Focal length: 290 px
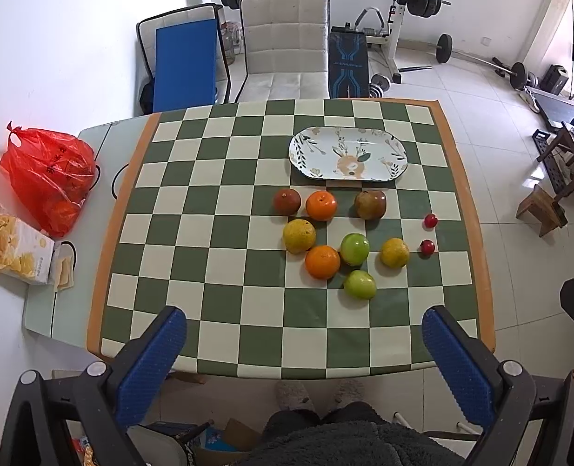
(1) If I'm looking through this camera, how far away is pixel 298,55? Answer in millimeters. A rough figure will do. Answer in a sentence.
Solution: Its depth is about 1165 millimeters.
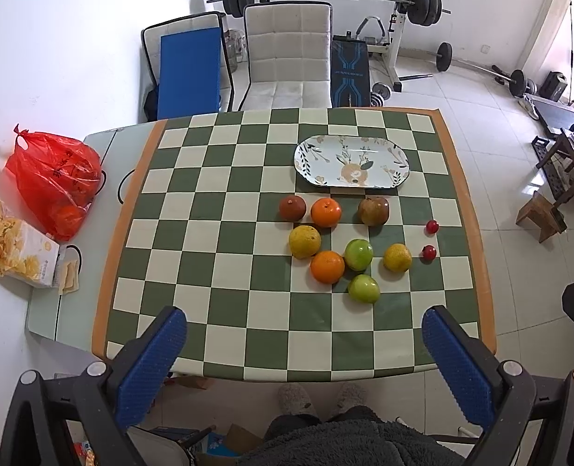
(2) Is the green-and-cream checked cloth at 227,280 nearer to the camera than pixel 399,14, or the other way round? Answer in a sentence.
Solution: The green-and-cream checked cloth at 227,280 is in front.
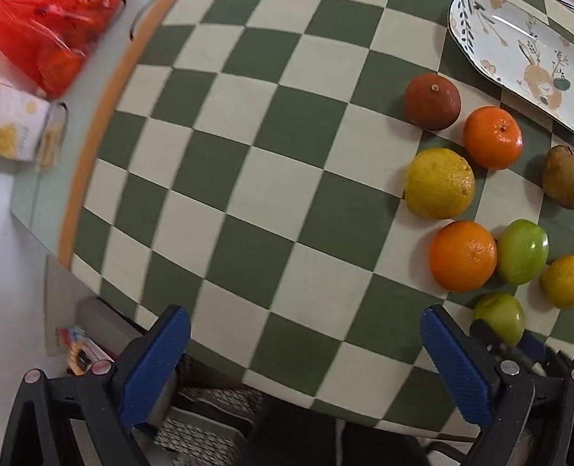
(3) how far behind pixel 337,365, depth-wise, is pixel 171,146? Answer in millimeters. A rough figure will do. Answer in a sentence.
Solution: That's about 44 millimeters.
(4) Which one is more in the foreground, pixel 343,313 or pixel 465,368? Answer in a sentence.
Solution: It looks like pixel 465,368 is nearer.
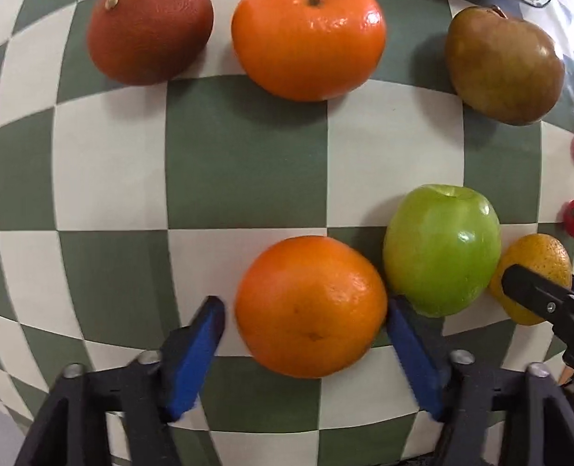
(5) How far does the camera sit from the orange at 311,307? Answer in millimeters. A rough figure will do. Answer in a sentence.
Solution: I'd estimate 88 millimeters.
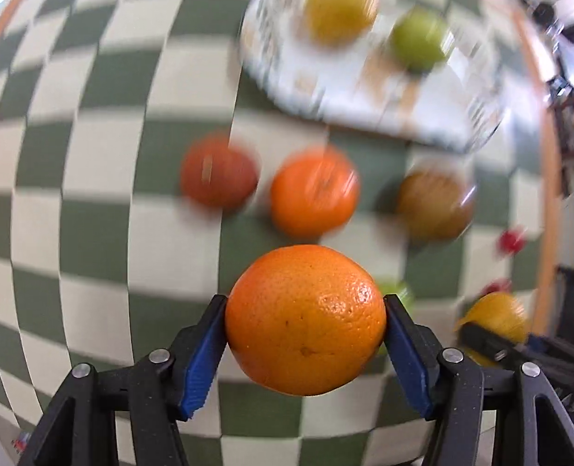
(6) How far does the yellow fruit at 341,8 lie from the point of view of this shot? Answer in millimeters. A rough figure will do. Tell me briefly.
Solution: Roughly 178 millimeters from the viewpoint.
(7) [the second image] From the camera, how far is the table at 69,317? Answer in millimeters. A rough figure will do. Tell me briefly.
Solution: Somewhere near 525 millimeters.
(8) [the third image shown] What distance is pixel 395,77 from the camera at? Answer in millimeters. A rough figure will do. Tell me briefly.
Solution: About 246 millimeters from the camera.
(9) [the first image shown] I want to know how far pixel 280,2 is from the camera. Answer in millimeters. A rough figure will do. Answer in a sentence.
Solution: I'd say 938 millimeters.
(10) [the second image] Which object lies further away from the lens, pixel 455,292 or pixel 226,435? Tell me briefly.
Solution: Pixel 226,435.
